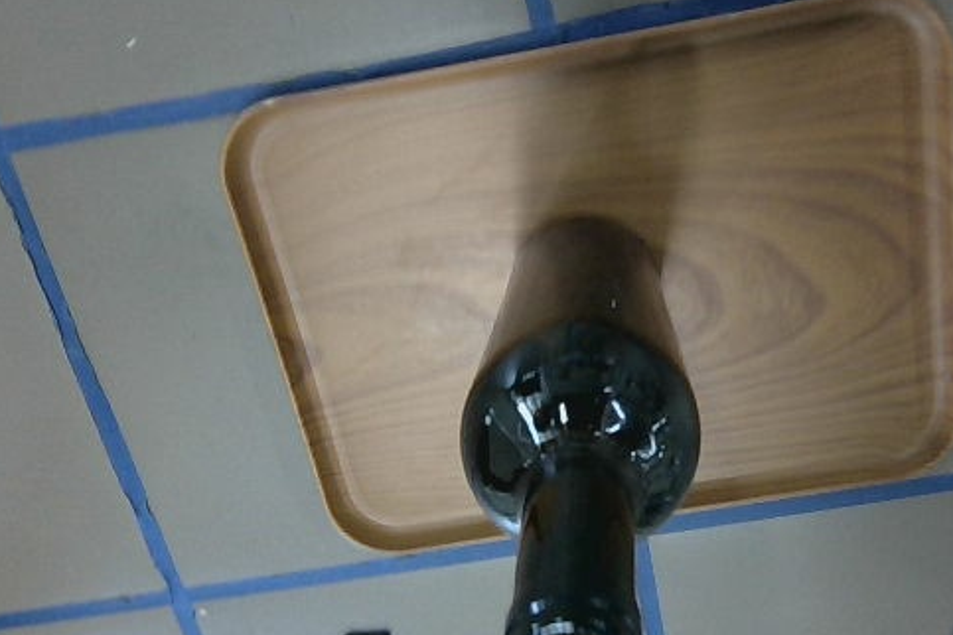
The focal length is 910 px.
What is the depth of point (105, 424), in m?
0.445
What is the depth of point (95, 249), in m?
0.414
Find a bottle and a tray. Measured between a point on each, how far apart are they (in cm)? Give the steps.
Bottle: pixel (579, 413), depth ~ 24.1 cm
Tray: pixel (772, 142), depth ~ 39.7 cm
Offset across the image ~ 13.0 cm
Depth offset = 39.7 - 24.1 = 15.6 cm
Total distance = sqrt(offset across the image**2 + depth offset**2) = sqrt(13.0**2 + 15.6**2) = 20.3 cm
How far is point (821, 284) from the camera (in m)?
0.420
